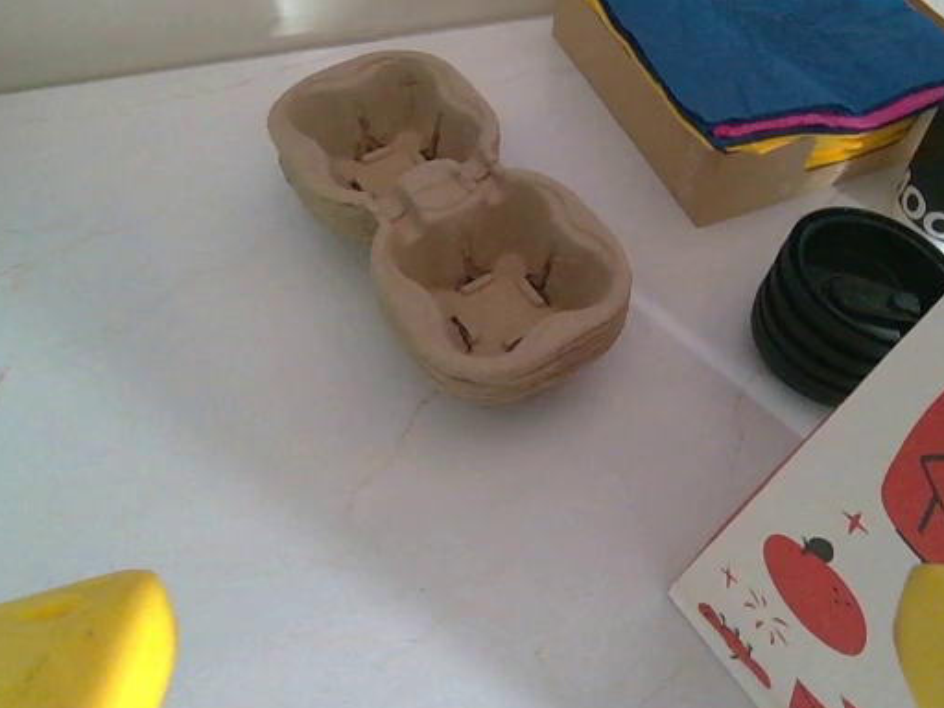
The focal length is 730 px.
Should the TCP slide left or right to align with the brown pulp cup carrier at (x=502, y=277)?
left

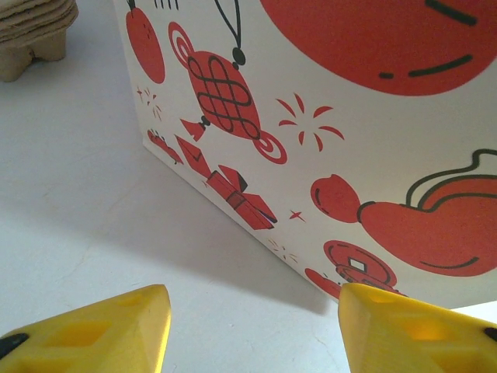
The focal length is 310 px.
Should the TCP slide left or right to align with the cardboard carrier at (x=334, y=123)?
right

